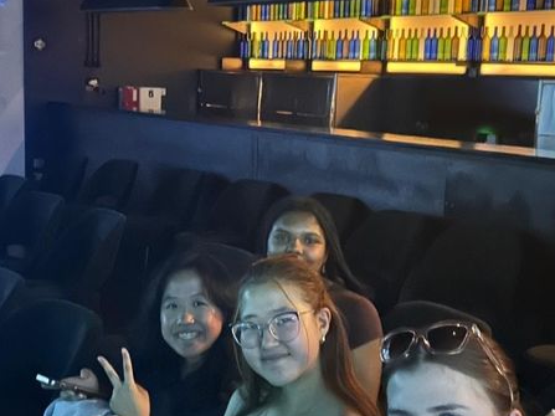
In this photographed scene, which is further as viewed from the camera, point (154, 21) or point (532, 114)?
point (154, 21)

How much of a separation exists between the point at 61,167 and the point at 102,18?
1580mm

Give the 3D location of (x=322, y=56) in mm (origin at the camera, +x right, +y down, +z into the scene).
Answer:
(447, -1522, 8426)

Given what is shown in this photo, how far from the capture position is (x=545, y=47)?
655 centimetres

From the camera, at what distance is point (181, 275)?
2.05 m

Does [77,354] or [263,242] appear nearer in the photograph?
[77,354]

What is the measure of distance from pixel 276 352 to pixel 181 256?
59 centimetres

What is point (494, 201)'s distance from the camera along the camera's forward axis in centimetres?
421

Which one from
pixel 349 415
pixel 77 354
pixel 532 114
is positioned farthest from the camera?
pixel 532 114

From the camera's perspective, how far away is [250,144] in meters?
5.64

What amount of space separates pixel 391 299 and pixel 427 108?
3.64m

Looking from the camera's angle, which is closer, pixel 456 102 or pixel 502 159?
pixel 502 159

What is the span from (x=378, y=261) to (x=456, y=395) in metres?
2.88

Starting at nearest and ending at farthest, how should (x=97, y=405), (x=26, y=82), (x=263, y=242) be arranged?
1. (x=97, y=405)
2. (x=263, y=242)
3. (x=26, y=82)

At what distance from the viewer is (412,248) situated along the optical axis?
3920 millimetres

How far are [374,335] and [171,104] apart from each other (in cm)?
705

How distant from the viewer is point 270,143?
18.0 feet

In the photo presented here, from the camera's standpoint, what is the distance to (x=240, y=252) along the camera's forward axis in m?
2.60

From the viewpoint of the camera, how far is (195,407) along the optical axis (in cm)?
204

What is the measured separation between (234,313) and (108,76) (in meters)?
6.90

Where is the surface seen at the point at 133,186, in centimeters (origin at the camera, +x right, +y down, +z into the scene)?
(-107, -16, 616)

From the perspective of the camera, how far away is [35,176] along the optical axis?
8170 millimetres

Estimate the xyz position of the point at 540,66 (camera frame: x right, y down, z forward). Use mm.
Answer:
(2023, -1088, 6488)
